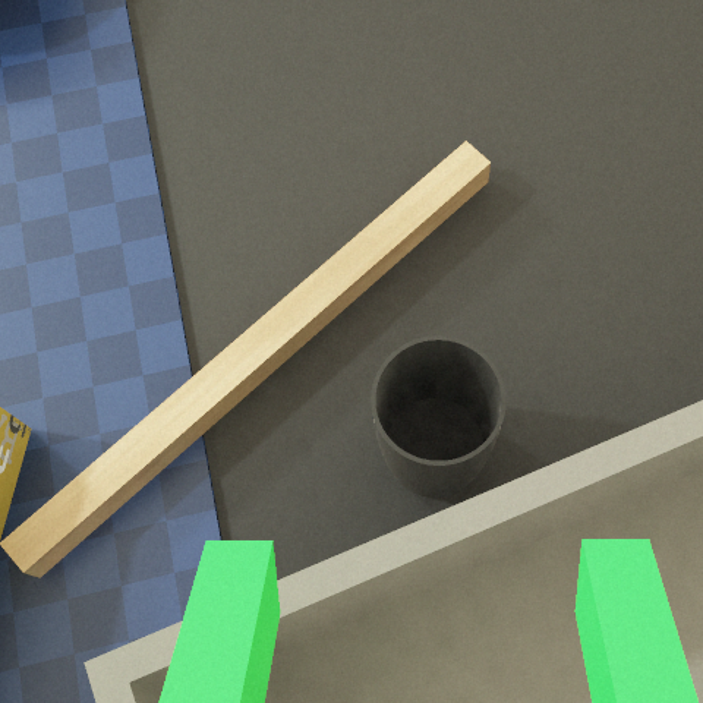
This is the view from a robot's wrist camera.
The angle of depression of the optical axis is 70 deg.
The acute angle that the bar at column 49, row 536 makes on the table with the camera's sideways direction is 43 deg.
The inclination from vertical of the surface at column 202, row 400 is 89 deg.
